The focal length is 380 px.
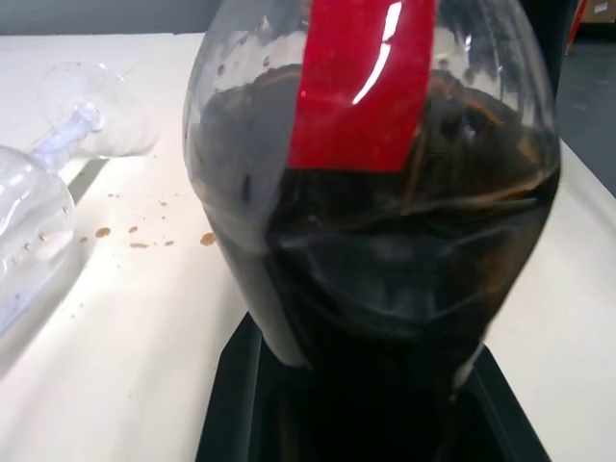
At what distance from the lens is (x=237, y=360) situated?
0.207 feet

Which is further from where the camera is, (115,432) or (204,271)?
(204,271)

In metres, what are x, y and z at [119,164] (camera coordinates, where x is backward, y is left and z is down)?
(-0.279, 0.141, -0.050)

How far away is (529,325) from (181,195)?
8.23 inches

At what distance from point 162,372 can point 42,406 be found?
0.046m

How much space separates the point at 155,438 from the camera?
137mm

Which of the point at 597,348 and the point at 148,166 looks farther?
the point at 148,166

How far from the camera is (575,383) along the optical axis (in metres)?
0.146

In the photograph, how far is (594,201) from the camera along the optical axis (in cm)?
21.7

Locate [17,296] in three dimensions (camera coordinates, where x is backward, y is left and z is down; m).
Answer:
(-0.159, 0.124, 0.028)

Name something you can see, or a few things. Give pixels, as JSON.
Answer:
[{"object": "dark brown drink", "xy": [384, 279]}]

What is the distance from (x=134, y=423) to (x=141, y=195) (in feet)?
0.495

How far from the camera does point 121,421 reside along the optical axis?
14.2cm

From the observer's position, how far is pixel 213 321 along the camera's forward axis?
6.88 inches

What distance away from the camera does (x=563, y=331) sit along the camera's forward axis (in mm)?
163

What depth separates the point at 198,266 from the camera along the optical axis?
0.201m

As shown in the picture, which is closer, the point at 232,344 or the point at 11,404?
the point at 232,344
